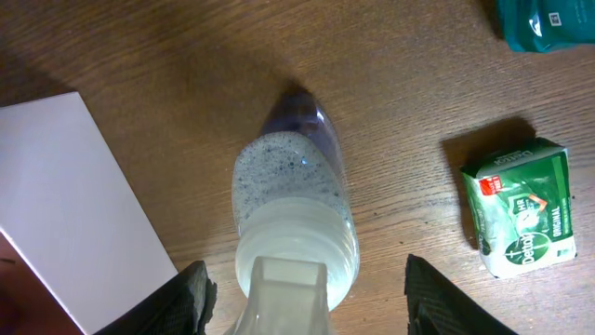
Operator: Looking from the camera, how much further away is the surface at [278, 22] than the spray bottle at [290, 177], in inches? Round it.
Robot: 3 in
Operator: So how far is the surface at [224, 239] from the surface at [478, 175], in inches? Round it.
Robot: 8 in
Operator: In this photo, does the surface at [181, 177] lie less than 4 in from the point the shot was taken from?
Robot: no
